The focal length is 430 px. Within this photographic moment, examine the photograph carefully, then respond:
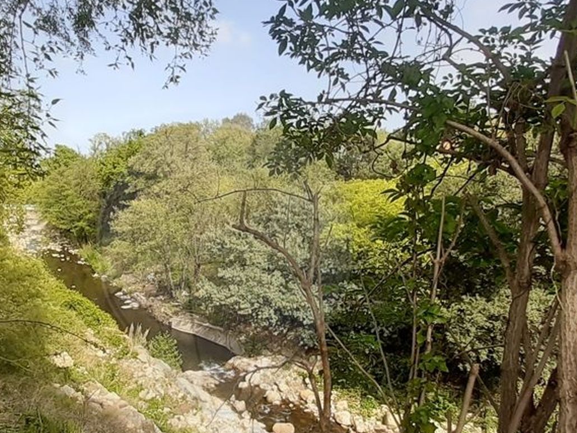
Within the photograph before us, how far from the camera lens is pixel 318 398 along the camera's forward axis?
1136 millimetres

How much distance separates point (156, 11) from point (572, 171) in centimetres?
270

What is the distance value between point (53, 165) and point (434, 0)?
12.0ft

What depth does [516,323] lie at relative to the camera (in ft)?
3.90

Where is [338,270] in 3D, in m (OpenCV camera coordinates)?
(0.92, 1.17, 8.75)

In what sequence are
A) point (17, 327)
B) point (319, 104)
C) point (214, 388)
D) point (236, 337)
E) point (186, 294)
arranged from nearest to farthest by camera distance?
point (319, 104) < point (17, 327) < point (214, 388) < point (236, 337) < point (186, 294)

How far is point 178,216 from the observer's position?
13686 millimetres

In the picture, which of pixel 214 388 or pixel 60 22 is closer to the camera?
pixel 60 22

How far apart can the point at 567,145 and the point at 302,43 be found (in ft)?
2.85

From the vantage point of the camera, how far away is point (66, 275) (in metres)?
15.5

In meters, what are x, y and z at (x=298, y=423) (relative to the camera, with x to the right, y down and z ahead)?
(0.15, 3.85, 7.44)

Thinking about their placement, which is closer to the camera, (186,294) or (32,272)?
(32,272)

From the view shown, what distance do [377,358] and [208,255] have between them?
8265 millimetres

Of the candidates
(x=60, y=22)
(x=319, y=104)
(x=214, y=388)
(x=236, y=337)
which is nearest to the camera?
(x=319, y=104)

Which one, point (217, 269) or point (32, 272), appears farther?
point (217, 269)

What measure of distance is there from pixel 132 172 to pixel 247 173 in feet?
27.0

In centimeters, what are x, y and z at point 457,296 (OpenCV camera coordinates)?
(69, 36, 190)

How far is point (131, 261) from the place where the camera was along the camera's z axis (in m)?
15.1

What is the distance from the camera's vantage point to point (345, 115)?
165cm

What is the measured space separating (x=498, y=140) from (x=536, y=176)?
0.20 m

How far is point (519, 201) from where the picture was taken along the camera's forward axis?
1702 millimetres

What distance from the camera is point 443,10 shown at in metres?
1.59

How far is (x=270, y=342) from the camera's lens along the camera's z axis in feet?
35.3
